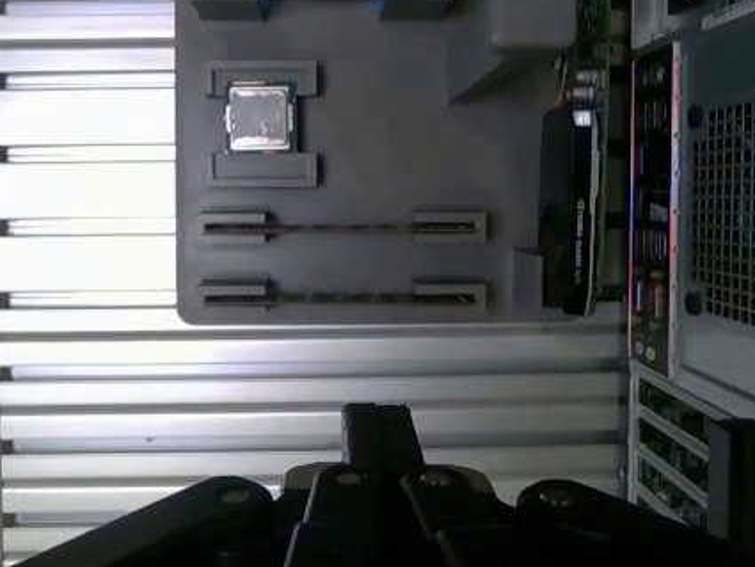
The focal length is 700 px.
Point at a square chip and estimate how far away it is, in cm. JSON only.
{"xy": [258, 109], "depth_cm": 35.7}
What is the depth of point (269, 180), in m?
0.360
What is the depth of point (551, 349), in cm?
37.9
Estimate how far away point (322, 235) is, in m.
0.369
